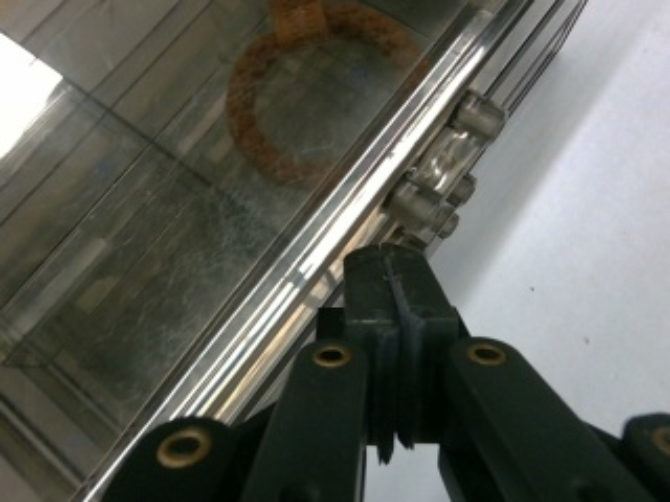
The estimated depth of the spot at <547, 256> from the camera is 179 millimeters.
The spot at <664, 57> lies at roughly 197 millimeters from the camera.
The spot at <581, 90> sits 196 millimeters from the camera.
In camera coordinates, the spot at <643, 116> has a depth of 190 millimeters.
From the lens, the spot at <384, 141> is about 90 millimeters away.
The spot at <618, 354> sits 167 millimeters from the camera.
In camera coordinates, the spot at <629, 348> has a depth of 167 millimeters.
